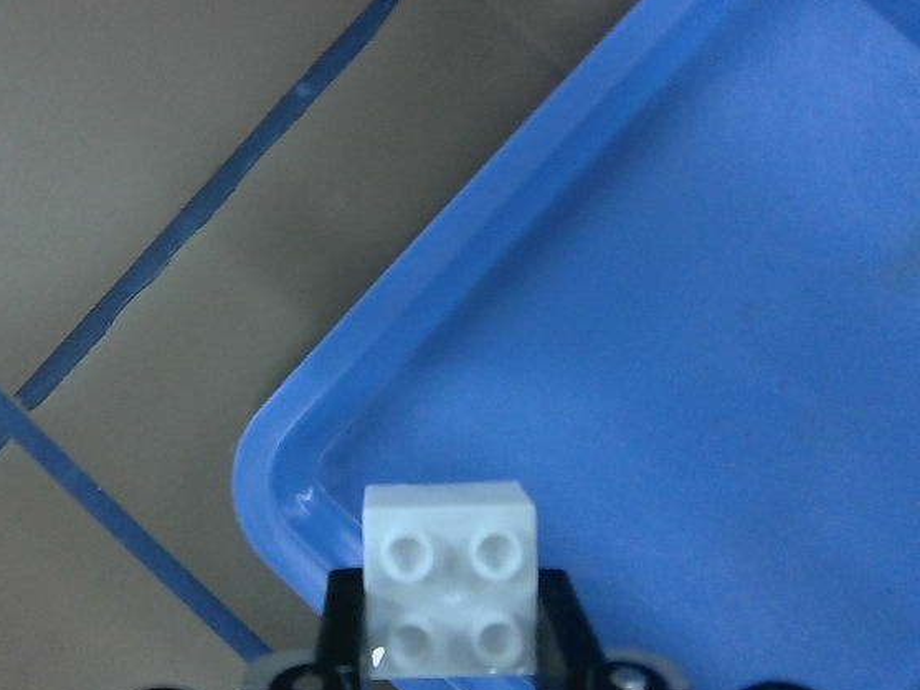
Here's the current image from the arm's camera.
the block width, estimated: 32 mm
measured depth of the blue tray: 262 mm
the block camera depth: 143 mm
